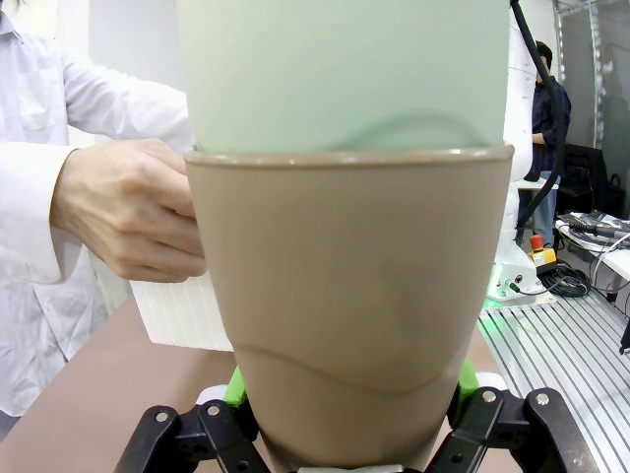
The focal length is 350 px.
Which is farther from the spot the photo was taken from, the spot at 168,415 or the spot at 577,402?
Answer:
spot at 577,402
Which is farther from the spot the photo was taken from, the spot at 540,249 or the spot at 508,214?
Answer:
spot at 540,249
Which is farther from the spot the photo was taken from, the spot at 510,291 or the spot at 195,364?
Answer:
spot at 510,291
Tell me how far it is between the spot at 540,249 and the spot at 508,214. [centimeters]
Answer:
24.5
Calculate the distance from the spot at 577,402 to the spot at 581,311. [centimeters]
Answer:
34.0
